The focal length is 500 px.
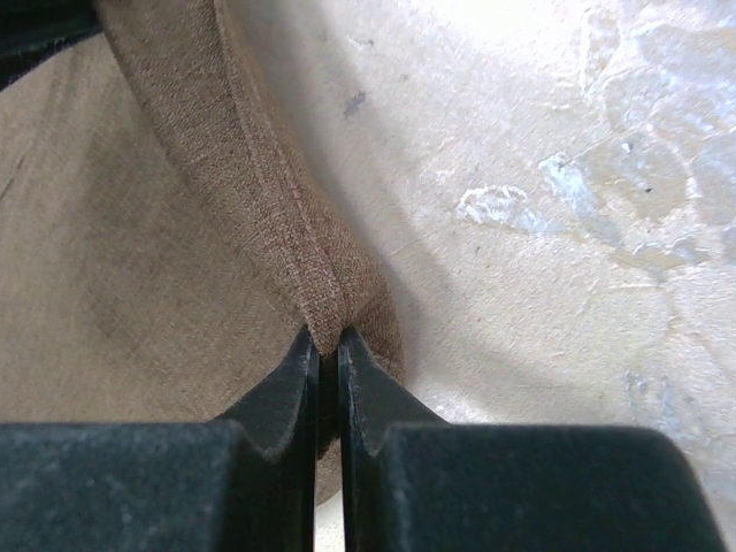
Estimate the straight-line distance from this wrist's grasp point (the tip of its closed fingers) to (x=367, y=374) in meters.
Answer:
0.05

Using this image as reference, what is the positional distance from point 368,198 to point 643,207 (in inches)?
3.37

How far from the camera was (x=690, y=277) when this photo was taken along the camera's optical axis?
0.479 ft

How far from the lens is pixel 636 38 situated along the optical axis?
14.6 cm

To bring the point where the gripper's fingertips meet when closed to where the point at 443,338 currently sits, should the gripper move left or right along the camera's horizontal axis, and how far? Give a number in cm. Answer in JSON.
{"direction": "right", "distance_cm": 3.7}

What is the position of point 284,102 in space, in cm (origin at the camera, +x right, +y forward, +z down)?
(-3.2, 18.8, -6.6)

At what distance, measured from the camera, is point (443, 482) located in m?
0.03

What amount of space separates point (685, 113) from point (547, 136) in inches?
1.40

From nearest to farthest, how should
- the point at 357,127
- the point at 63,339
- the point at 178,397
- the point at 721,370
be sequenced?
the point at 721,370 → the point at 357,127 → the point at 178,397 → the point at 63,339

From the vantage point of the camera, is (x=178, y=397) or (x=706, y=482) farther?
(x=178, y=397)

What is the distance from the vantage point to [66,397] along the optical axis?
23.4 centimetres

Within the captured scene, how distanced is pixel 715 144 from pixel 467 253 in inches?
2.88

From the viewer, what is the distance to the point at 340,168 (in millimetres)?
183

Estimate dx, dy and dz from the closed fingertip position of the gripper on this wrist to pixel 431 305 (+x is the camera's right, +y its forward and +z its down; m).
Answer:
(0.033, 0.026, -0.008)

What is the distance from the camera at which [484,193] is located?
0.542 feet

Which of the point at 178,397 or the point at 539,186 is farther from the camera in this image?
the point at 178,397

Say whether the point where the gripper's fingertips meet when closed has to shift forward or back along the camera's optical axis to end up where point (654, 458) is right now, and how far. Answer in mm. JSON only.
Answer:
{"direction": "back", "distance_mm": 115}

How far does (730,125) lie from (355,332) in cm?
11.5

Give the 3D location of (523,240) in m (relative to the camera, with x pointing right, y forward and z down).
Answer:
(0.049, 0.162, -0.011)

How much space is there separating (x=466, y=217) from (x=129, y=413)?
0.568ft

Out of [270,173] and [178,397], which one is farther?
[178,397]

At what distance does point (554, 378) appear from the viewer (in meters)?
0.16

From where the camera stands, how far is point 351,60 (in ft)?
0.58

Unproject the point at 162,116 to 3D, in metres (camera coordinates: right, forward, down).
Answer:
(-0.072, 0.171, -0.056)

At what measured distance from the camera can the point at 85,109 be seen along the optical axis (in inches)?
8.76

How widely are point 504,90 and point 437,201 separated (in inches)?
1.57

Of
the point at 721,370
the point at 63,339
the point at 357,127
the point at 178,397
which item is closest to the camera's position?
the point at 721,370
